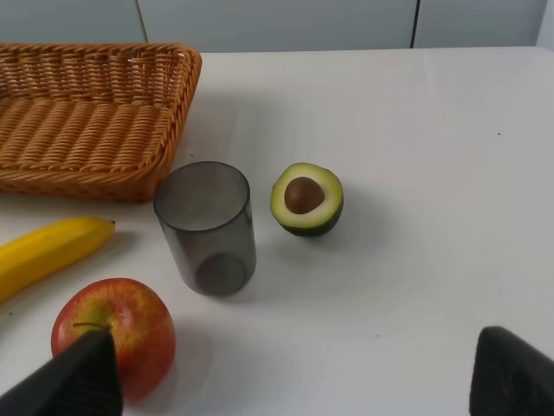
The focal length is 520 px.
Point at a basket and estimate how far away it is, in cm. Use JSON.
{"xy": [129, 184], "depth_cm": 47.1}
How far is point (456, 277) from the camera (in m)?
0.429
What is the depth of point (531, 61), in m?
0.621
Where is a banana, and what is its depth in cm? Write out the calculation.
Pixel: (48, 250)
Opposite edges: (39, 229), (61, 269)
Size in the image = √((61 - 39)² + (269 - 229)²) = 46 px
True size ≈ 3.8 cm
Depth = focal length × true size / size in the image = 520 × 3.8 / 46 = 43.0 cm
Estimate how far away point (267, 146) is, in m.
0.546
